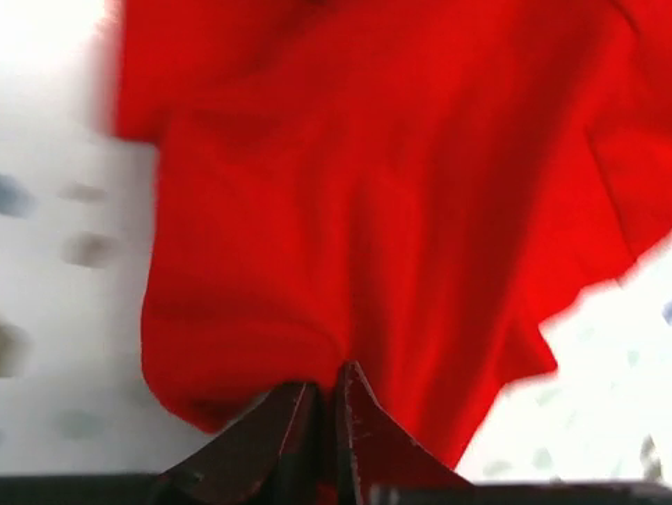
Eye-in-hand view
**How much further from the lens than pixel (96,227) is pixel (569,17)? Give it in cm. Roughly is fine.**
5 cm

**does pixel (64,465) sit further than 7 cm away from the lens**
Yes

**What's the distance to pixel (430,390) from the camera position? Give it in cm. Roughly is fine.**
17 cm

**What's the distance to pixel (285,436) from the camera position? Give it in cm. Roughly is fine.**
9 cm

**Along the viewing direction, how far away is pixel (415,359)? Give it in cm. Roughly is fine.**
16 cm

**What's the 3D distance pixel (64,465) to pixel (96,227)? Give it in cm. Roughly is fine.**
6 cm

